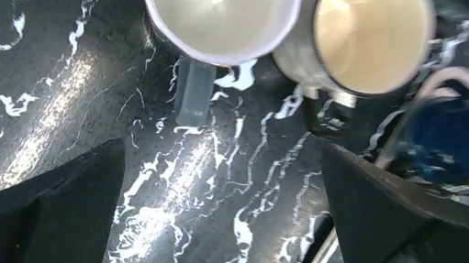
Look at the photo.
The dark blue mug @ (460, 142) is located 23 cm from the end effector's fingertips.
